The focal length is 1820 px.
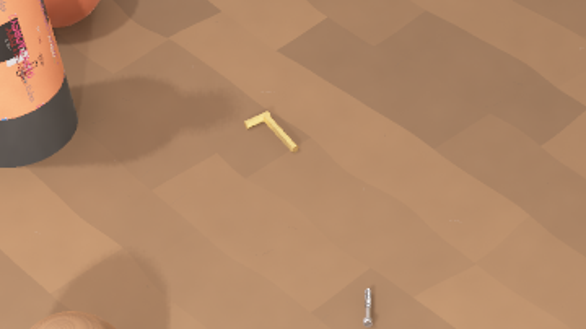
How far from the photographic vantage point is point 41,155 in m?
1.191

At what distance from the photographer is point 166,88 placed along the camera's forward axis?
4.041 ft

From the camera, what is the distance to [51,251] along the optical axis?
1.124 meters

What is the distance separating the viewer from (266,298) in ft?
3.488

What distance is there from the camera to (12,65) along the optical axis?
1.143 metres
